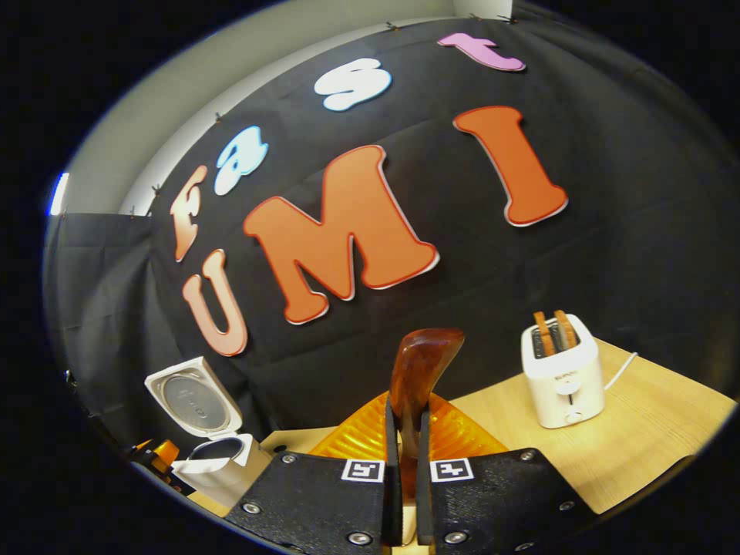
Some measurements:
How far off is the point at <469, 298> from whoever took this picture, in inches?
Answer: approximately 20.7 in
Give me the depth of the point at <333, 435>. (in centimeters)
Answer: approximately 8.7 cm
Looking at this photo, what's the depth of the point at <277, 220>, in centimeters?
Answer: approximately 57.7 cm
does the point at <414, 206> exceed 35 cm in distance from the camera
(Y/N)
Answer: Y
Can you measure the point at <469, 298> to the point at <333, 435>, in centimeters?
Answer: approximately 50.2 cm
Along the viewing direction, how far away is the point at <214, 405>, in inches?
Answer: approximately 20.5 in
